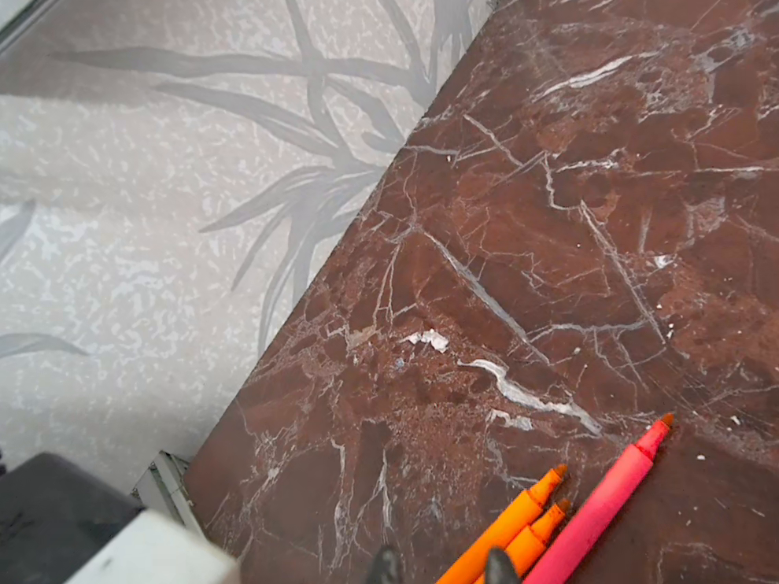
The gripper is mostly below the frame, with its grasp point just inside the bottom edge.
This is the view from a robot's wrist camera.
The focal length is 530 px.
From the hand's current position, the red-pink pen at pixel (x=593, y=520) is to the right.
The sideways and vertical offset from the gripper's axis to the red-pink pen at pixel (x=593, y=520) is 8.7 cm to the right and 15.0 cm down.
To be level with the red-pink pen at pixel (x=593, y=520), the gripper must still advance 13.2 cm.
